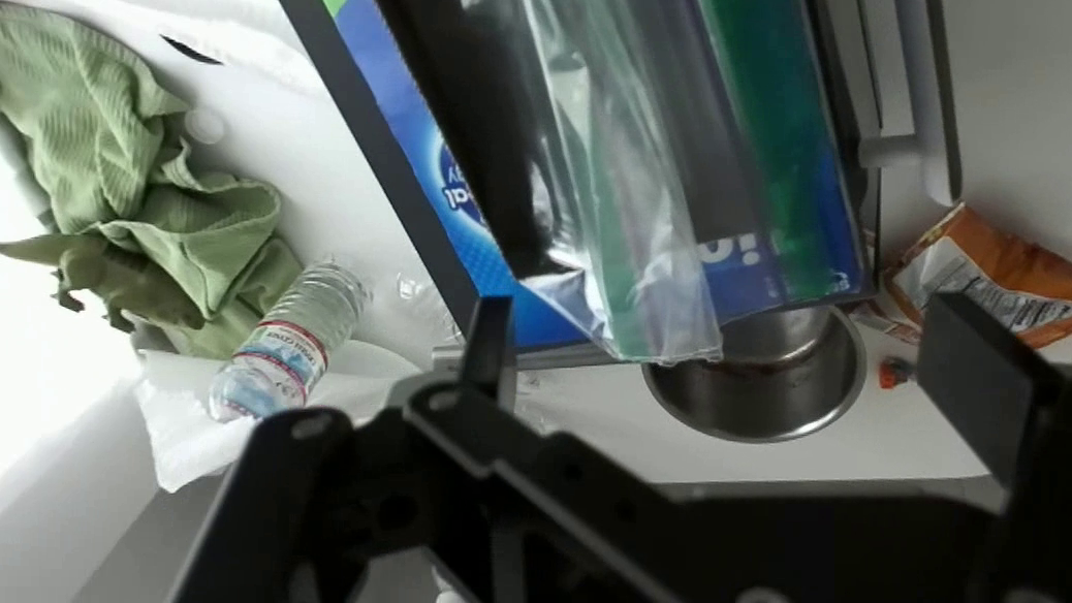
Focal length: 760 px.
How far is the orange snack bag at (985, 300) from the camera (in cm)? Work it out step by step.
Actual span ≈ 11.7 cm
Opposite edges: (902, 256), (1061, 342)
Span in pixels = sqrt((1061 - 902)^2 + (342 - 256)^2) = 181 px
Distance = focal length * actual span / span in pixels = 760 * 11.7 / 181 = 49.1 cm
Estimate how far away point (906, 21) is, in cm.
26.3
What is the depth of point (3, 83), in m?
0.591
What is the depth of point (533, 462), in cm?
9.3
